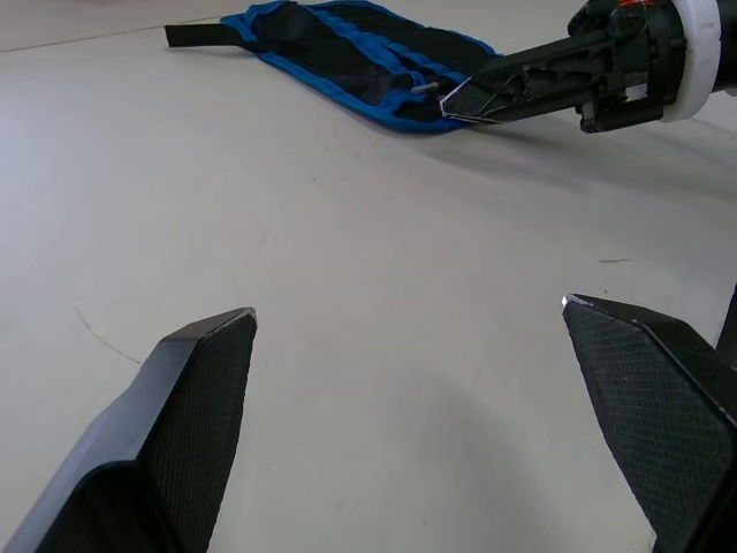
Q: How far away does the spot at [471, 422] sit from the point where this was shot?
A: Approximately 12.7 cm
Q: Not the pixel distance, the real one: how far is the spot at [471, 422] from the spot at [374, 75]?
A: Approximately 23.0 cm
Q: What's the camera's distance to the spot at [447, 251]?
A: Approximately 18.2 cm
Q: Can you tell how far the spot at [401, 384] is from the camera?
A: Approximately 13.4 cm
